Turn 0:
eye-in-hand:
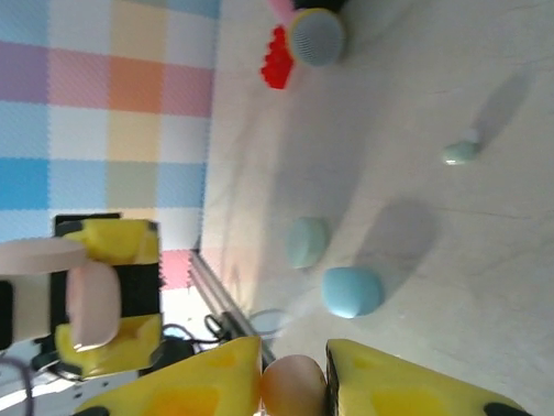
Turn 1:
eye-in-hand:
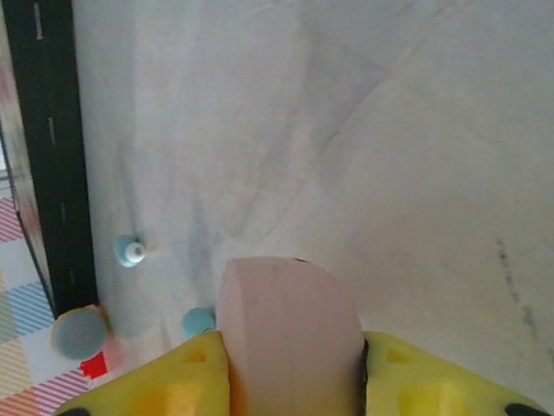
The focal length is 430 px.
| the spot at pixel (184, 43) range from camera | 17.1 centimetres |
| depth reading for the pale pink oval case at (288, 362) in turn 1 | 8.0 centimetres |
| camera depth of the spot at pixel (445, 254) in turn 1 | 9.5 centimetres |
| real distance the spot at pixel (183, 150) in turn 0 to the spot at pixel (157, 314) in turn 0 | 58.9 centimetres |
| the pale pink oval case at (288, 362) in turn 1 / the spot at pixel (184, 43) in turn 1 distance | 13.6 centimetres |
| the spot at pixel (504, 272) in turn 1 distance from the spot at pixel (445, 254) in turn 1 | 1.3 centimetres |
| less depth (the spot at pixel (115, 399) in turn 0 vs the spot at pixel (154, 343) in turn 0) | the spot at pixel (115, 399) in turn 0 |
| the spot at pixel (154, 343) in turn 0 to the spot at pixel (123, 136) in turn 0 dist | 58.5 centimetres |
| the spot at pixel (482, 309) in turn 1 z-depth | 9.1 centimetres |
